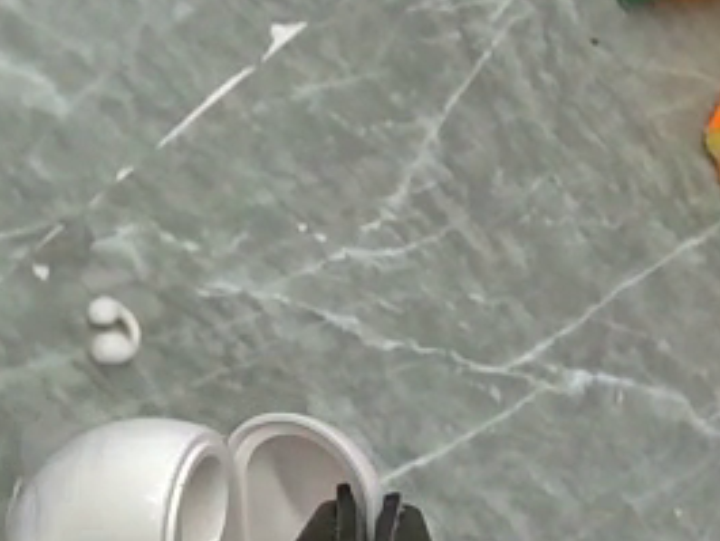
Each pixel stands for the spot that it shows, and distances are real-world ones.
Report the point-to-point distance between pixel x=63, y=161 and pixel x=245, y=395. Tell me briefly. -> Around 12.6 centimeters.
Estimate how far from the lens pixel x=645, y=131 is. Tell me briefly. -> It's 62.2 centimeters away.
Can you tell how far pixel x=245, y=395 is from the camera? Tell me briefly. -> Somewhere near 47.9 centimeters.
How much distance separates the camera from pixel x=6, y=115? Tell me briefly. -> Pixel x=6, y=115 sits about 45.0 centimeters away.
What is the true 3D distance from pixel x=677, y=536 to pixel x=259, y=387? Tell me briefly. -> Roughly 26.8 centimeters in a straight line.
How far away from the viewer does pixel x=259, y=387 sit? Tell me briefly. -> Pixel x=259, y=387 sits about 48.2 centimeters away.
